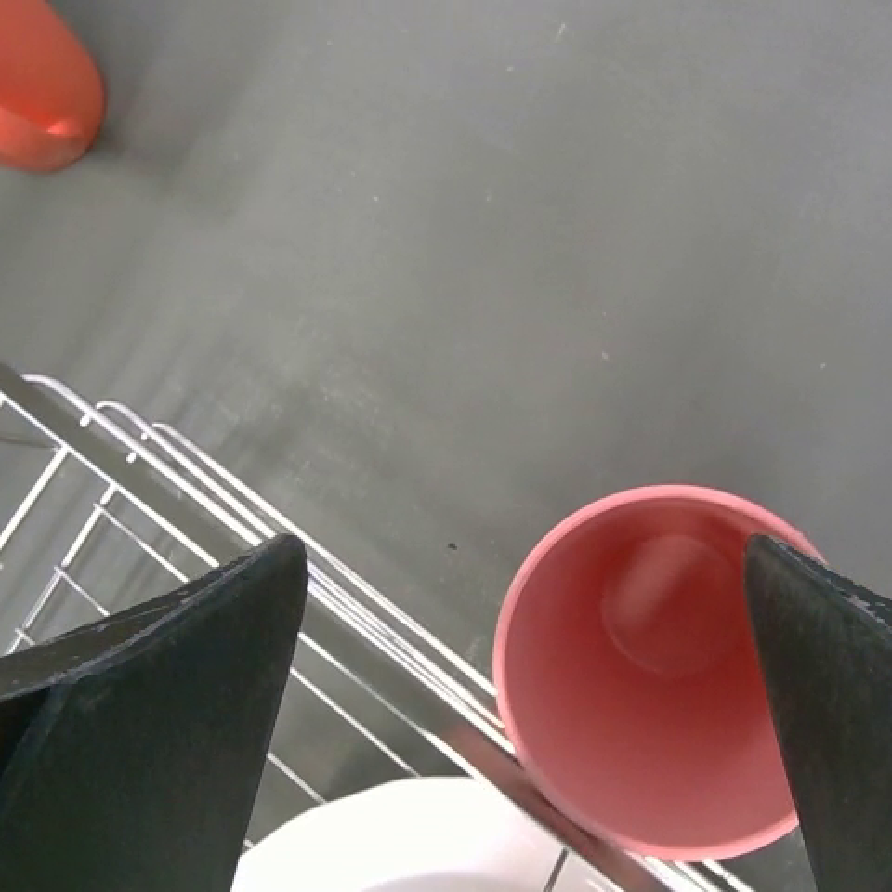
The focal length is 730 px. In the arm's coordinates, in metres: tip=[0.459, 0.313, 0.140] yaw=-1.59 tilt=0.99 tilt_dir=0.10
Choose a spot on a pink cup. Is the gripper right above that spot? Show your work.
Pink cup: at (655, 662)
Spot straight below the gripper: (526, 550)
Error right in the picture ≈ 0.024 m
Error up in the picture ≈ -0.041 m
Picture right, in the arm's axes = (cos(yaw), sin(yaw)) = (cos(-1.59), sin(-1.59)) = (-0.019, -1.000)
Picture up, in the arm's axes = (-sin(yaw), cos(yaw)) = (1.000, -0.019)
Move = error right × picture right + error up × picture up = 0.024 × (-0.019, -1.000) + (-0.041) × (1.000, -0.019) = (-0.041, -0.023) m
Goal = tip + move = (0.459, 0.313) + (-0.041, -0.023) = (0.418, 0.290) m
Distance to move = √((-0.041)² + (-0.023)²) = 0.047 m
Lined up (within 0.02 m)? 0.047 ≥ 0.02, so no
